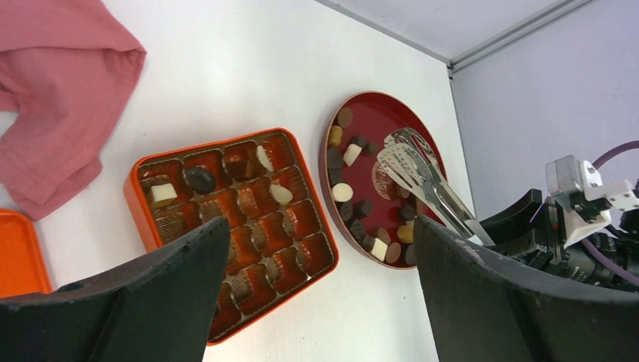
Operator: To turn away from the orange gridded box located at (139, 202), should the wrist camera pan right or left? Answer in JSON.
Robot: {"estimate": "right"}
Operator: After a left-right mirror of this image, would the part of the pink cloth located at (61, 91) sit in the right or left half? Answer in JSON.
Robot: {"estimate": "right"}
